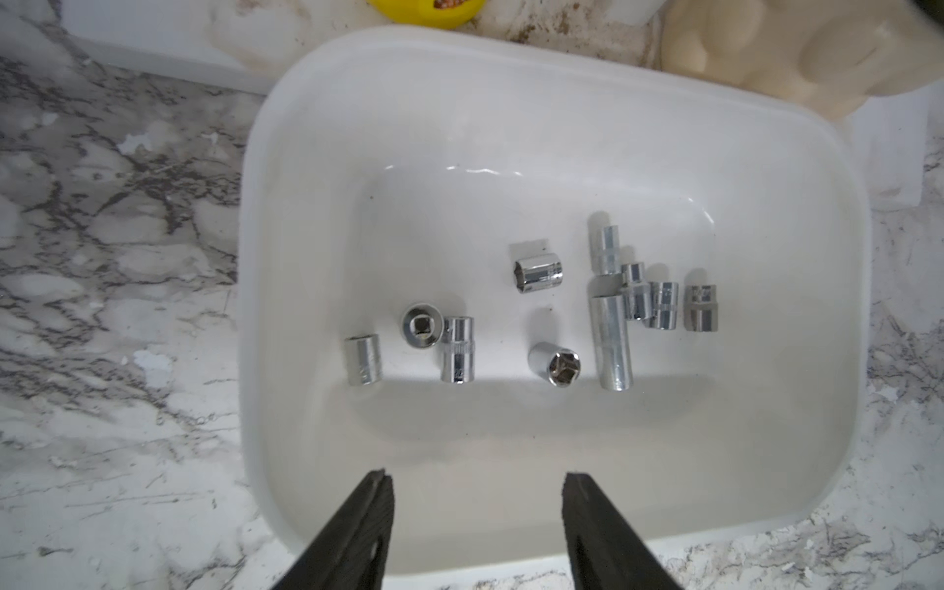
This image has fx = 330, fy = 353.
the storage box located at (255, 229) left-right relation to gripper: Left
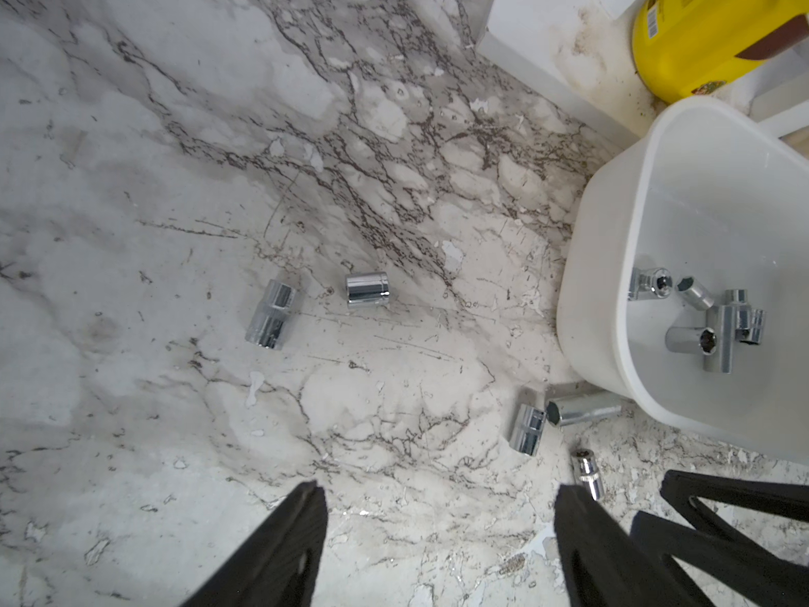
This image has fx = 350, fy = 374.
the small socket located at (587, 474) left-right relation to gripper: Right
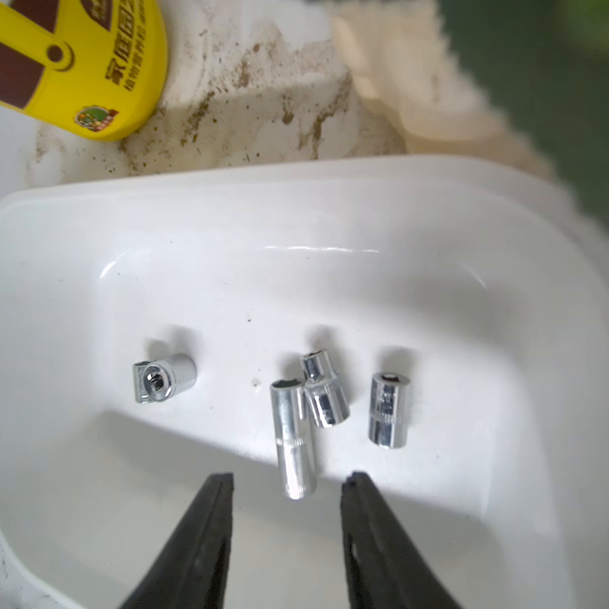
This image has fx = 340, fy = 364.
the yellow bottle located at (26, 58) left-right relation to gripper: Left
